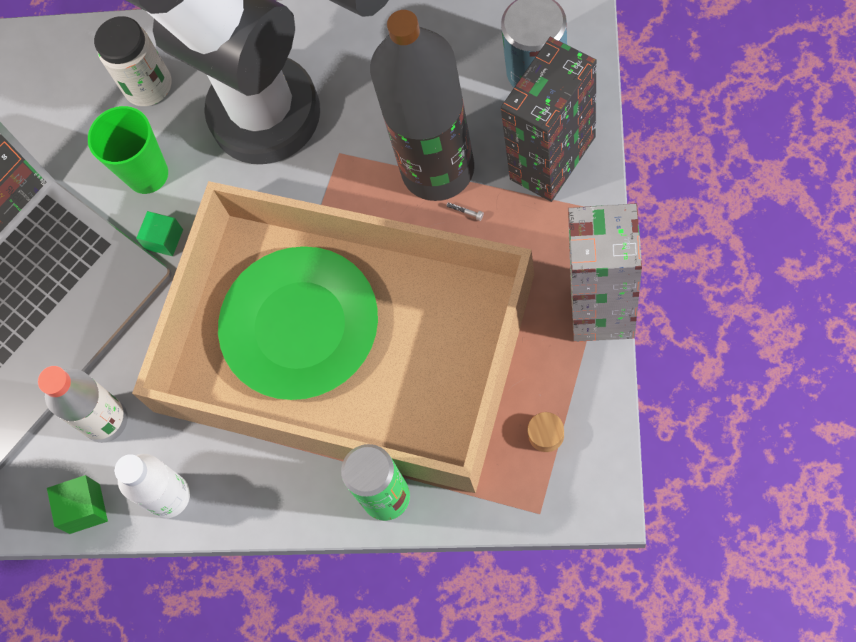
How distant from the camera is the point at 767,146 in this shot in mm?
2504

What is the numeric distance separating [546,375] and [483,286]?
0.128 meters

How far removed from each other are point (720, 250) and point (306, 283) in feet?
3.841

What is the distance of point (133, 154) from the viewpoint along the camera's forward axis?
157.8 cm

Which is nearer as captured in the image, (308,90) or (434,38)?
(434,38)

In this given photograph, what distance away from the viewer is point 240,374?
146.3 centimetres

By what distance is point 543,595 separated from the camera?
226.7 cm

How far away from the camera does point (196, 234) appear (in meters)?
1.464

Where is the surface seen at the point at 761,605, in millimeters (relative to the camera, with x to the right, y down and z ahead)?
(569, 487, 2219)

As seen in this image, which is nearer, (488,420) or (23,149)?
(488,420)

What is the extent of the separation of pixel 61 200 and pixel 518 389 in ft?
1.973

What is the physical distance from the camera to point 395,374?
4.780 feet

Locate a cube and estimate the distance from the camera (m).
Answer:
(160, 233), 1.514 m

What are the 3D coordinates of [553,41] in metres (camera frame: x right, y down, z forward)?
(0.134, -0.296, 1.379)

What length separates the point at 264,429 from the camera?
139.5 centimetres

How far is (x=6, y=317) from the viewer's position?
1.526 metres

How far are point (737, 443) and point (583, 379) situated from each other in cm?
97.5

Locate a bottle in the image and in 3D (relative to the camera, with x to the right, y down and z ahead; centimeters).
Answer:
[83,403], at (-36.3, 8.7, 136.8)

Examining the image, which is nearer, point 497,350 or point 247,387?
point 497,350
